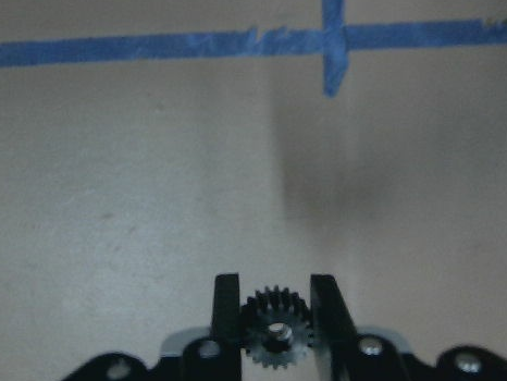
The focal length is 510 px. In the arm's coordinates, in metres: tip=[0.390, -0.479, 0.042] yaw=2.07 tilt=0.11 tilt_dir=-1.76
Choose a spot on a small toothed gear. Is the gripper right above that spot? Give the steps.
Small toothed gear: pixel (276, 330)
Where the gripper would land: (276, 260)
Gap right in the picture ≈ 0.001 m
Gap up in the picture ≈ 0.000 m
Picture right, in the arm's axes = (cos(yaw), sin(yaw)) = (cos(2.07), sin(2.07)) = (-0.479, 0.878)
Picture up, in the arm's axes = (-sin(yaw), cos(yaw)) = (-0.878, -0.479)
Move = gap right · picture right + gap up · picture up = 0.001 · (-0.479, 0.878) + 0.000 · (-0.878, -0.479) = (0.000, 0.001) m
Target = tip + move = (0.390, -0.479) + (0.000, 0.001) = (0.390, -0.478) m
Distance to move = √(0.000² + 0.001²) = 0.001 m
Lined up (within 0.02 m)? 0.001 < 0.02, so yes
